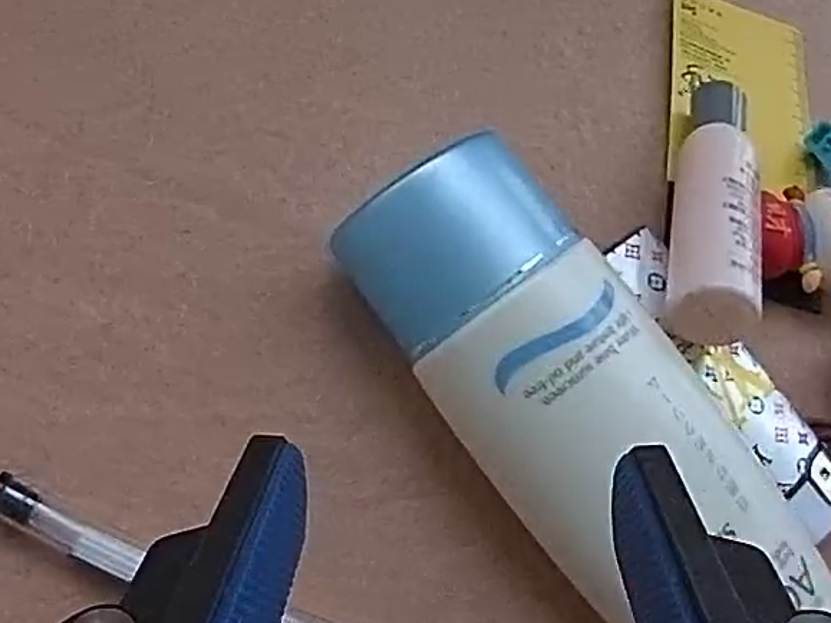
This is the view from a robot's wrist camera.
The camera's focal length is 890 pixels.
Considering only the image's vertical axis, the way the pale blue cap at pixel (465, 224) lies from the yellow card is down.
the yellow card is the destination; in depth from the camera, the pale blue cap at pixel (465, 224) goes farther
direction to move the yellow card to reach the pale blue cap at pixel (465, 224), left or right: left
